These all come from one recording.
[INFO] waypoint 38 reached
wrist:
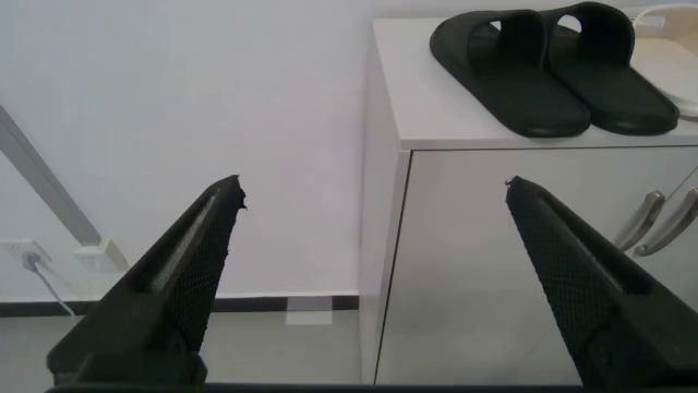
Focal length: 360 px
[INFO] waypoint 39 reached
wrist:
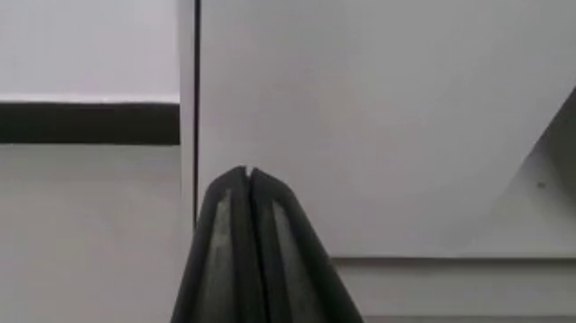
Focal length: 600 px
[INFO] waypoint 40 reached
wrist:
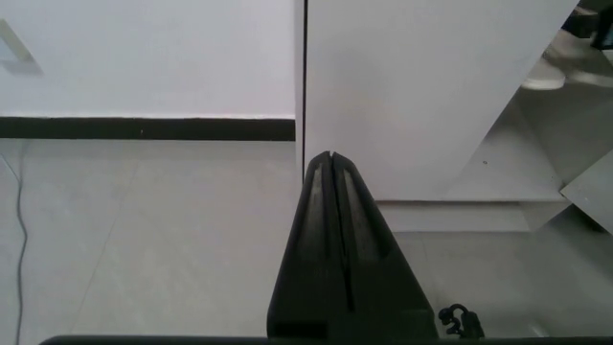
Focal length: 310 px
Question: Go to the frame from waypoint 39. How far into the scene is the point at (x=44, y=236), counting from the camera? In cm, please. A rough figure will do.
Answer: 57

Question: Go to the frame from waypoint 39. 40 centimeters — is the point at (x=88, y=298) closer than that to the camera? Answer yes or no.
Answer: No

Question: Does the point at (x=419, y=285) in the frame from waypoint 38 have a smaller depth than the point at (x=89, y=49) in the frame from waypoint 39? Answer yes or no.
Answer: Yes

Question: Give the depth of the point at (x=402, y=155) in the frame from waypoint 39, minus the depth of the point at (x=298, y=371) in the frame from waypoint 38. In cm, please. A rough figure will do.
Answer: -35

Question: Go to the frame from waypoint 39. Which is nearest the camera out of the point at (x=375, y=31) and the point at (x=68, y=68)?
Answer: point at (x=375, y=31)

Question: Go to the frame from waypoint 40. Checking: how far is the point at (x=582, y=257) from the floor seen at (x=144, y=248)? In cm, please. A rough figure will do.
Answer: 77

